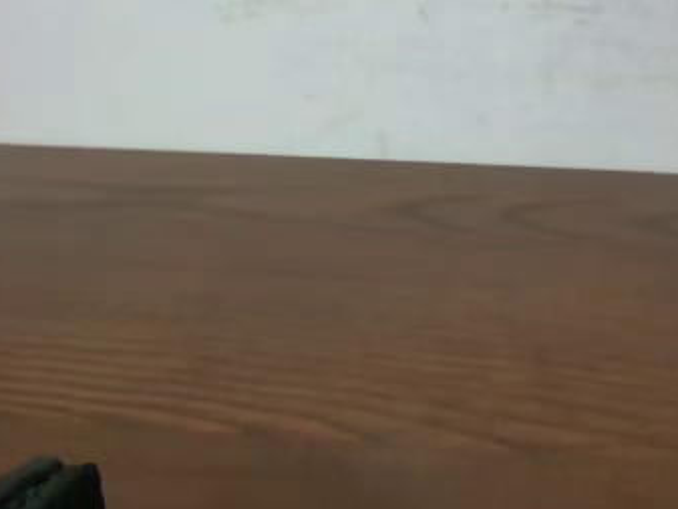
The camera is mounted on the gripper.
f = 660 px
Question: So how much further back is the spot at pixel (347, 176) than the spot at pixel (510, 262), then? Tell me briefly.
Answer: Around 5.2 inches deeper.

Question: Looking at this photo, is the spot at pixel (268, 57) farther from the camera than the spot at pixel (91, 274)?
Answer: Yes.

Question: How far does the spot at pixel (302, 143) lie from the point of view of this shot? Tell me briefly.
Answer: Around 24.8 inches.

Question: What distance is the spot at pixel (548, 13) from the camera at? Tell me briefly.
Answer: Depth: 21.1 inches.

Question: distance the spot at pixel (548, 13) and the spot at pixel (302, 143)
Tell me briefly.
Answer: approx 9.8 inches

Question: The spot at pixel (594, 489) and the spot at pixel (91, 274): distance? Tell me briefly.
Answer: Straight line: 13.7 inches.

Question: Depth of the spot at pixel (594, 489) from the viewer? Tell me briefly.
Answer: Somewhere near 11.4 inches.

